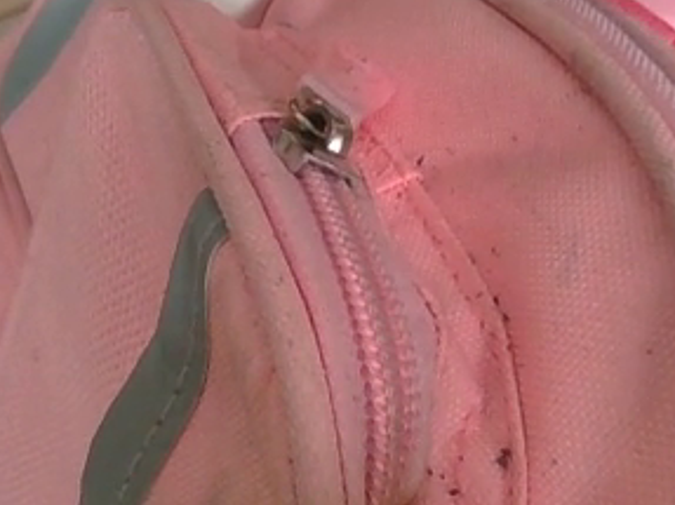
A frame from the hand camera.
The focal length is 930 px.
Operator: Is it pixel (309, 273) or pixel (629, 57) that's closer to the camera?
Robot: Of pixel (309, 273) and pixel (629, 57), nearest the camera position is pixel (309, 273).
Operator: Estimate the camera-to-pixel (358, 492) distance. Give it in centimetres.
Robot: Measured from the camera, pixel (358, 492) is 8.6 centimeters away.
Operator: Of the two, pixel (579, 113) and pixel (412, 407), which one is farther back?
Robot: Given pixel (579, 113) and pixel (412, 407), the farther one from the lens is pixel (579, 113).
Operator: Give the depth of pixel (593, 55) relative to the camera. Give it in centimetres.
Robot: Pixel (593, 55) has a depth from the camera of 12.5 centimeters.
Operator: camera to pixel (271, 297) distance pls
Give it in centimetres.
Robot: Relative to the camera, pixel (271, 297) sits at a depth of 9.3 centimeters.
